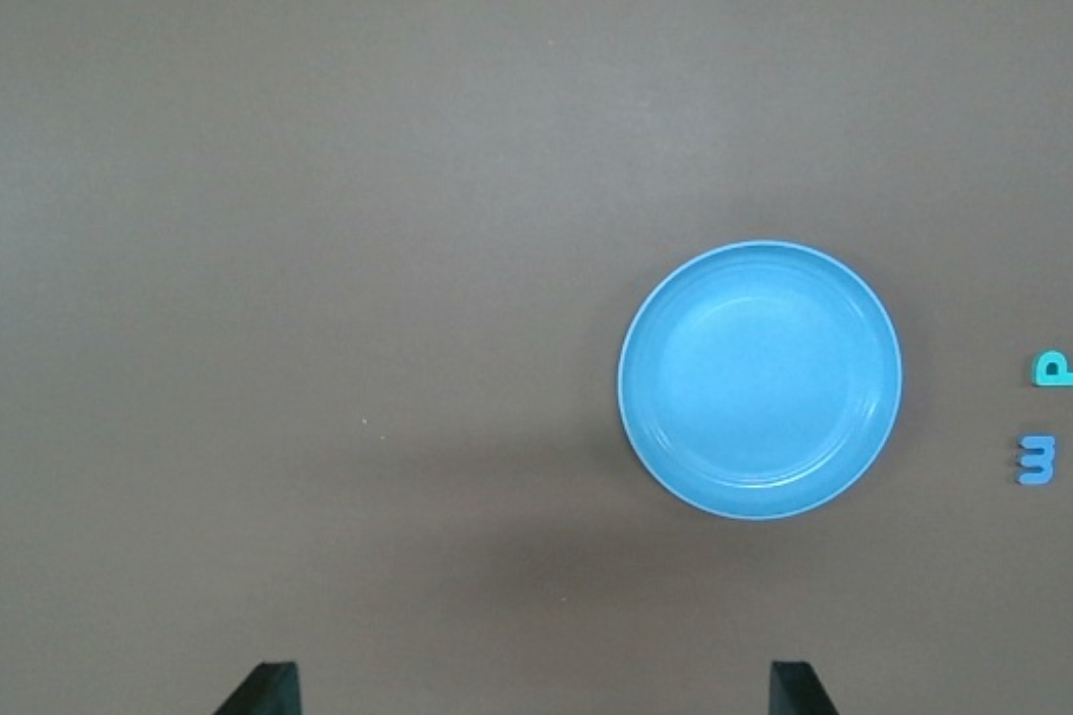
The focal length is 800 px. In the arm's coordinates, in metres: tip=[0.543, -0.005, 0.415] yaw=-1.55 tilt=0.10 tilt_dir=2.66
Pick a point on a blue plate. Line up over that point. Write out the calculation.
Blue plate: pixel (760, 351)
Where the gripper would land: (602, 363)
Gap right in the picture ≈ 0.113 m
Gap up in the picture ≈ 0.008 m
Picture right, in the arm's axes = (cos(yaw), sin(yaw)) = (cos(-1.55), sin(-1.55)) = (0.021, -1.000)
Picture up, in the arm's axes = (-sin(yaw), cos(yaw)) = (1.000, 0.021)
Move = gap right × picture right + gap up × picture up = 0.113 × (0.021, -1.000) + 0.008 × (1.000, 0.021) = (0.010, -0.113) m
Target = tip + move = (0.543, -0.005) + (0.010, -0.113) = (0.553, -0.118) m
Length of the move = √(0.010² + (-0.113)²) = 0.113 m
Lined up to begin with (within 0.02 m)? 0.113 ≥ 0.02, so no
